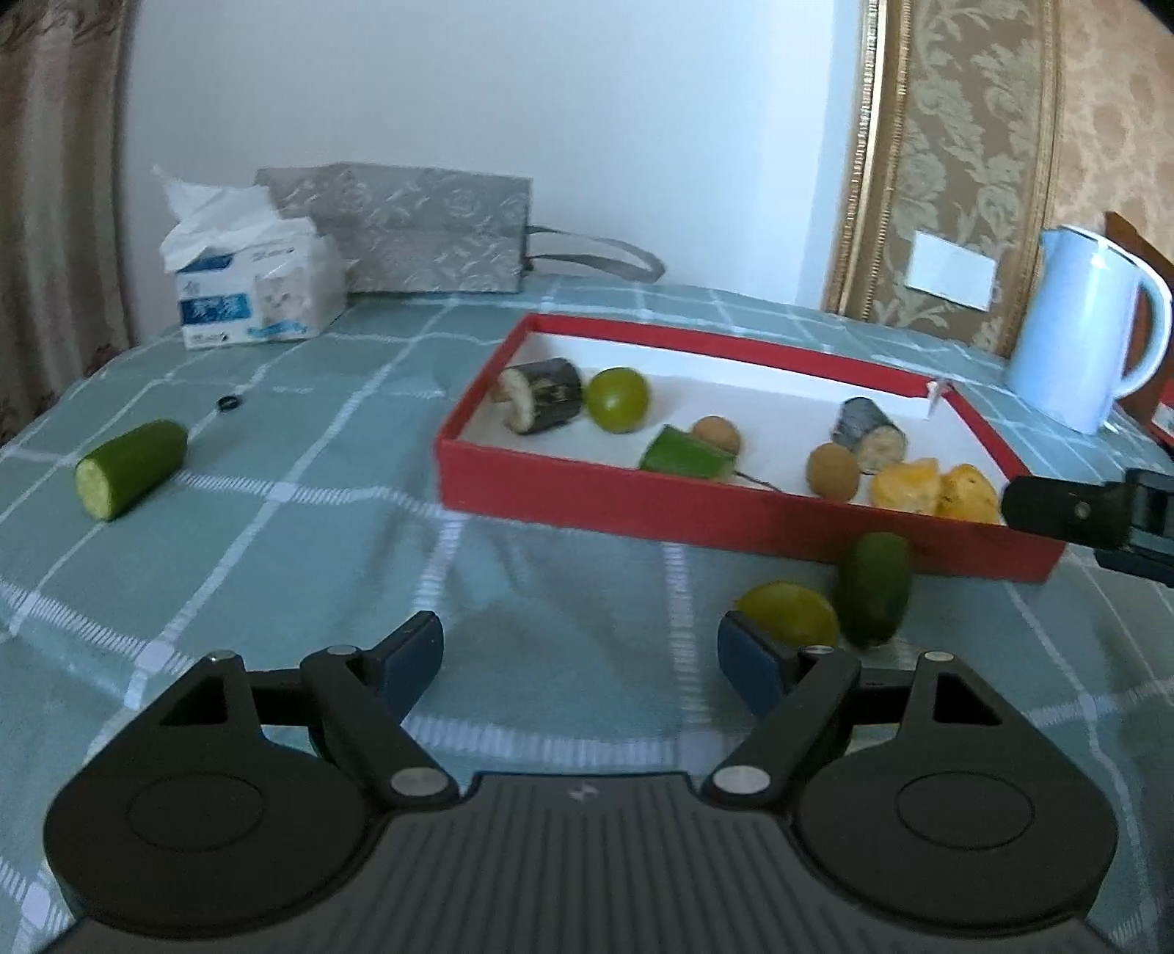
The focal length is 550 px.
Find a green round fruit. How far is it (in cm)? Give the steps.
Location: (617, 395)
Endpoints: (585, 400), (650, 400)
Size in the image = 650 - 585 = 65 px
Actual size ~ 3.4 cm
Depth = focal length * actual size / size in the image = 550 * 3.4 / 65 = 28.8 cm
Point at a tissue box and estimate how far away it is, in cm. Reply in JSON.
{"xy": [283, 289], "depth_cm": 36.3}
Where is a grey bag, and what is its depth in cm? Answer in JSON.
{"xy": [409, 230], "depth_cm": 47.2}
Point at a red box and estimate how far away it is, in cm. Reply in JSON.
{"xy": [495, 481], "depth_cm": 21.7}
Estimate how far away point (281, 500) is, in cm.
22.3
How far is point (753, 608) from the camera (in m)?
0.16
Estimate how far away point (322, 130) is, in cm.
65.1
